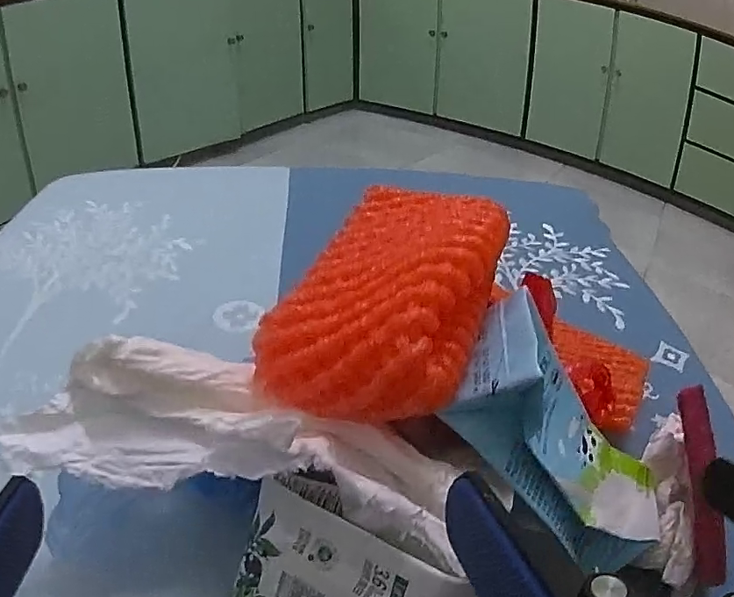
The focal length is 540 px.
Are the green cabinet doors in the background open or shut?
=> The green cabinet doors are shut.
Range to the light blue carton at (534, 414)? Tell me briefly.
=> Roughly 16.6 cm from the viewpoint.
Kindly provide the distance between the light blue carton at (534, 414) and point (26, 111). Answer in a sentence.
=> The distance is about 168.8 cm.
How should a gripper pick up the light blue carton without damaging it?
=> Grip it gently by its sides, since a thin carton can crush easily under too much pressure.
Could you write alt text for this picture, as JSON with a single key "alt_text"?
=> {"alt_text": "A bright orange textured item on top of a pile of crumpled white material and cartons on a blue table, with green cabinets behind."}
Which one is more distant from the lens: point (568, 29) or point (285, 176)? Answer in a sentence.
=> Point (568, 29) is the farther one.
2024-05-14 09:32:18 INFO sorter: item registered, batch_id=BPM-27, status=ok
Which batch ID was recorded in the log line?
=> The recorded batch ID is BPM-27.
